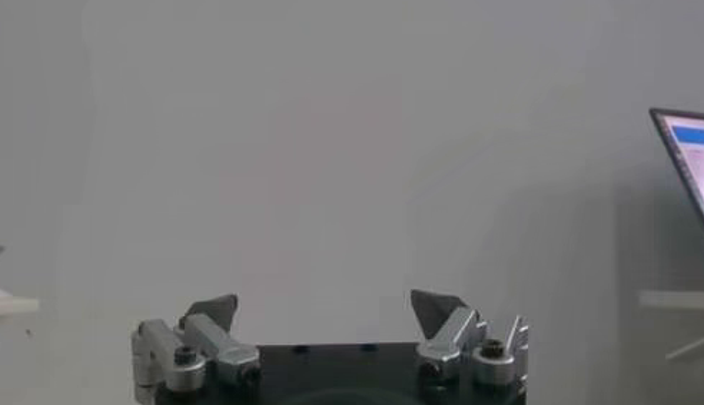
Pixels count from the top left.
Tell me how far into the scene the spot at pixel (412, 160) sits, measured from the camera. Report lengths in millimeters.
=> 672 millimeters
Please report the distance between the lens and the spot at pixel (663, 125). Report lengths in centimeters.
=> 70.5 centimeters
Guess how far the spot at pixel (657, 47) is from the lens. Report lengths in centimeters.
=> 81.4 centimeters
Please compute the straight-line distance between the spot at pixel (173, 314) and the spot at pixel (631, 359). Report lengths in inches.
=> 25.0 inches
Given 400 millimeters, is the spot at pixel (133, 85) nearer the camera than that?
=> no
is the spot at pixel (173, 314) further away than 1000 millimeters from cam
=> no
